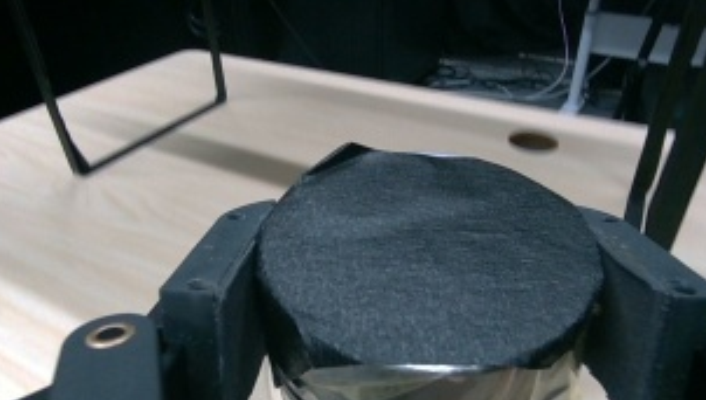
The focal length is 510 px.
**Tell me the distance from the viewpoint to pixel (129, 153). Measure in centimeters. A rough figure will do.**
51 cm from the camera.

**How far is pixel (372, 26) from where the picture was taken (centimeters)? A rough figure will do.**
Approximately 181 cm.

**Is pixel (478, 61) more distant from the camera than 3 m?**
no

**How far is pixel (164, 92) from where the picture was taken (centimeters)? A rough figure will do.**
65 cm or so.

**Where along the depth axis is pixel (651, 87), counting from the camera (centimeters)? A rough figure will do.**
Roughly 110 cm.

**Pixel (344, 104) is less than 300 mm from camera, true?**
no

